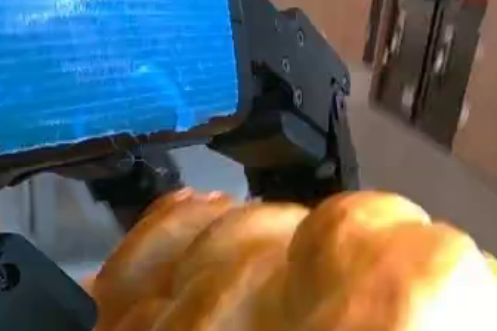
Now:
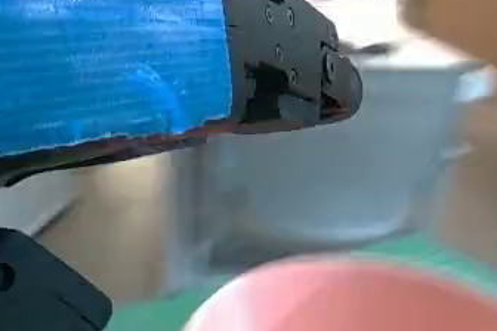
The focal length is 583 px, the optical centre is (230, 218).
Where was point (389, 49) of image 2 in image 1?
hidden
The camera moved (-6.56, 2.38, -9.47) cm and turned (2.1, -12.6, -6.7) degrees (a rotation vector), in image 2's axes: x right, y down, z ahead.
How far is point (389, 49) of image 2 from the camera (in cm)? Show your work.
Same point in image 1: hidden, so can't triangulate
Depth by eye ≈ 111.8 cm
